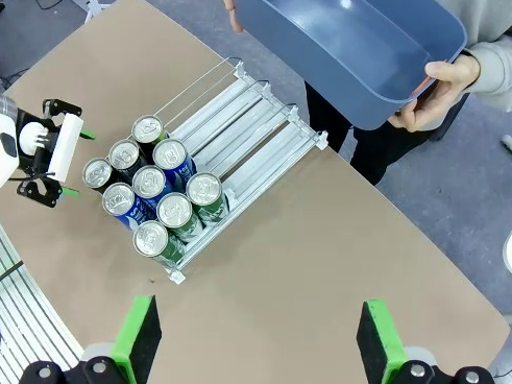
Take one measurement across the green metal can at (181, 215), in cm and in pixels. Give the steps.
Actual size ~ 4.3 cm
Endpoints: (170, 227), (191, 206)
Size in the image = sqrt((191 - 170)**2 + (227 - 206)**2) = 30 px
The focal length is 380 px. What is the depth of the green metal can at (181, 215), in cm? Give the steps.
Distance = focal length * actual size / size in the image = 380 * 4.3 / 30 = 54.5 cm
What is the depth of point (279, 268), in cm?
63.9
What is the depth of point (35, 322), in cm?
74.0
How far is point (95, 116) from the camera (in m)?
0.740
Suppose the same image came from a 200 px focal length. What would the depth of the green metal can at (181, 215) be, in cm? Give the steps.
Distance = focal length * actual size / size in the image = 200 * 4.3 / 30 = 28.7 cm
